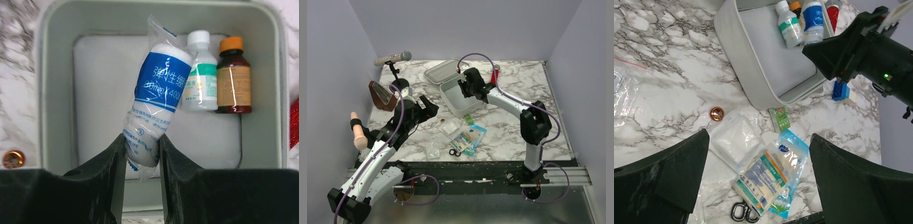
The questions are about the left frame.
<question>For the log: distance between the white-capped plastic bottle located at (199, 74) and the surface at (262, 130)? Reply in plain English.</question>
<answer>10.2 centimeters</answer>
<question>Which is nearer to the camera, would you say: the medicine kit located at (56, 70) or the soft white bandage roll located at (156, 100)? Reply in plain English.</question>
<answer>The soft white bandage roll is nearer the lens.</answer>
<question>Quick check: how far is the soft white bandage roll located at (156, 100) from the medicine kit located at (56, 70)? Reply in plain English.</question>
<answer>13.9 centimeters or so.</answer>
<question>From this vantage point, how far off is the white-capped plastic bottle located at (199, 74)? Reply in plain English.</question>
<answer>It's roughly 22.0 centimeters from the lens.</answer>
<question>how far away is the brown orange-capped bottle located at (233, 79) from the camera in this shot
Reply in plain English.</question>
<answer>Estimated at 22.3 centimeters.</answer>
